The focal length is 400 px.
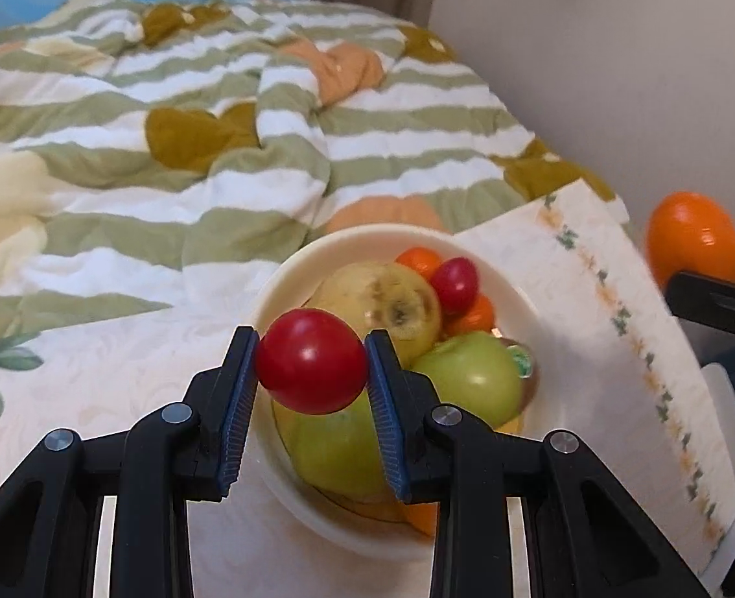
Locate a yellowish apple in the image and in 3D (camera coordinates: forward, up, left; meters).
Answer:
(383,297), at (0.189, 0.001, -0.008)

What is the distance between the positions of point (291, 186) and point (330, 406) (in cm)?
39.1

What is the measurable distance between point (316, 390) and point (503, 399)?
0.100 m

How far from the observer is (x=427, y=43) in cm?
89.3

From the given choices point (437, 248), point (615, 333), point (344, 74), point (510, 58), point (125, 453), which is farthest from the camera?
point (510, 58)

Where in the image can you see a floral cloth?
(57,385)

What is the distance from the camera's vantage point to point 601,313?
0.326 metres

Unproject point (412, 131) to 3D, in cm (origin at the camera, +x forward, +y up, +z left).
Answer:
(69.1, 30.6, -8.9)

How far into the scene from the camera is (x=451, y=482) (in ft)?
0.229

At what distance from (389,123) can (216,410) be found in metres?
0.705

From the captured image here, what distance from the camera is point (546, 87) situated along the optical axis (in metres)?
0.854

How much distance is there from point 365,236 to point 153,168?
0.397 m

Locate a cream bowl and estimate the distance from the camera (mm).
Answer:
(280,281), 215 mm

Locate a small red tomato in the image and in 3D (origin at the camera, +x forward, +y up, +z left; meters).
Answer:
(310, 360), at (0.107, -0.017, 0.015)

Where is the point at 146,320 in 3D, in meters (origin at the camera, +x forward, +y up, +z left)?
(0.227, -0.018, 0.140)

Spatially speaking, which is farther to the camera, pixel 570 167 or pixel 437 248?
pixel 570 167

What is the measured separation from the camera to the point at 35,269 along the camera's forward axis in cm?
36.3

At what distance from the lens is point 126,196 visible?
0.455 m

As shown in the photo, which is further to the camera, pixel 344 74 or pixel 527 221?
pixel 344 74

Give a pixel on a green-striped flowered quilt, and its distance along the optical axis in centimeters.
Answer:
[122, 112], 46.4 centimeters

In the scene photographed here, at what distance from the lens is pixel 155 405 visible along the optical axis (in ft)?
0.632

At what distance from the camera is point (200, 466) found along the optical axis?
0.229 feet
